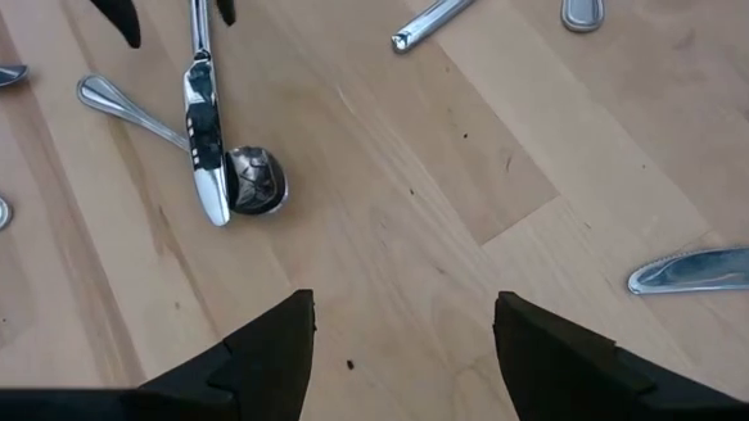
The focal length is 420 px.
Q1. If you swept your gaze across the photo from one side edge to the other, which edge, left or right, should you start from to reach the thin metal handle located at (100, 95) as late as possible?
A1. Right.

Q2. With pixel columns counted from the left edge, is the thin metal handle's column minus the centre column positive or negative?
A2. Negative.

